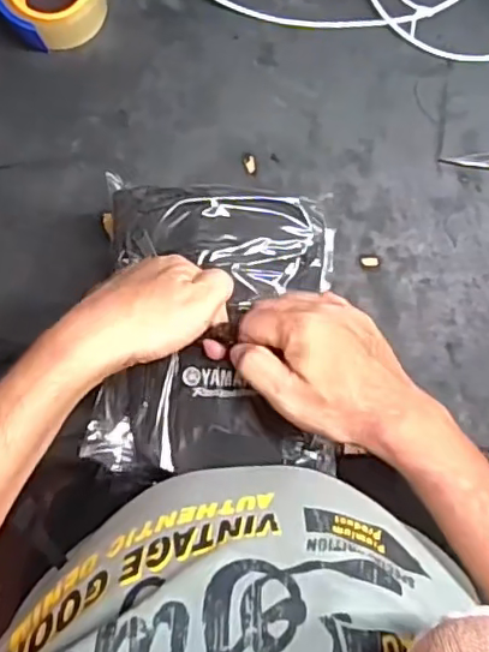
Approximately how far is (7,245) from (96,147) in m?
0.13

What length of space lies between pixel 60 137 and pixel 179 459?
1.122 ft

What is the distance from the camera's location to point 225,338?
1.659 feet

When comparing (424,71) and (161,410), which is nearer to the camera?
(161,410)

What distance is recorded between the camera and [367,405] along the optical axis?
444 mm

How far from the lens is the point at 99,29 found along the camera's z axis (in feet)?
2.14

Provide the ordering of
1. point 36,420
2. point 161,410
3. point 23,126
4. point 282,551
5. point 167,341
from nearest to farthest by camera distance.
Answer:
point 282,551, point 36,420, point 167,341, point 161,410, point 23,126

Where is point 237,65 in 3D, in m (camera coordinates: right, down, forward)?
(-0.007, -0.269, 0.661)

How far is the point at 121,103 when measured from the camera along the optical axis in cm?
65.8

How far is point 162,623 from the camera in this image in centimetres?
30.1

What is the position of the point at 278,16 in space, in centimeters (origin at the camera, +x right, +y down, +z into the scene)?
(3.5, -32.3, 66.2)

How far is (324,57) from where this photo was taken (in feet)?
2.16

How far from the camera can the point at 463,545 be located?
42.6cm

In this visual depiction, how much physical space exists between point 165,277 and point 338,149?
29.8 centimetres

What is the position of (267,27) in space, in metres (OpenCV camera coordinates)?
(0.024, -0.311, 0.662)

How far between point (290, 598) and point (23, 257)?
1.476 ft

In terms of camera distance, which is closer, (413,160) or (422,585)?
(422,585)

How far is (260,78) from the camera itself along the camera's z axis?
0.66 meters

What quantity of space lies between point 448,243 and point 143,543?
1.467 feet

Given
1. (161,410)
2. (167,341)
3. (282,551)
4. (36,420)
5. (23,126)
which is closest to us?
(282,551)

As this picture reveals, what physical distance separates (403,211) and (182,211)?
252 mm

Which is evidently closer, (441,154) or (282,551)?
(282,551)

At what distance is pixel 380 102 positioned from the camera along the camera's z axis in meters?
0.67
